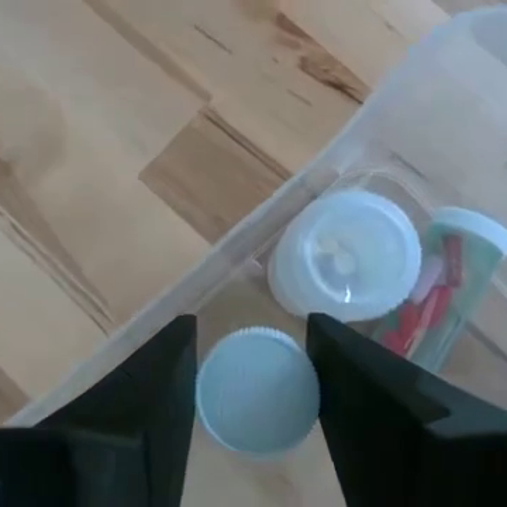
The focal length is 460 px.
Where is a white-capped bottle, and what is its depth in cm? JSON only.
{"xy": [347, 257], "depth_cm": 11.8}
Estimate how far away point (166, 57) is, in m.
0.18
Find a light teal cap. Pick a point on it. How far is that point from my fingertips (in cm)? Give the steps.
Where the fingertips would meet: pixel (260, 330), depth ~ 10.9 cm
Light teal cap: pixel (258, 392), depth ~ 9.1 cm
Ahead = object depth - fingertip depth = 9.1 - 10.9 = -1.8 cm
Right of the fingertips ~ -0.2 cm
Down from the fingertips ~ 0.9 cm
Total distance = sqrt(ahead**2 + right**2 + down**2) = sqrt((-1.8)**2 + (-0.2)**2 + 0.9**2) = 2.0 cm
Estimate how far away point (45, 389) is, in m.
0.17
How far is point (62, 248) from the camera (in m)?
0.17
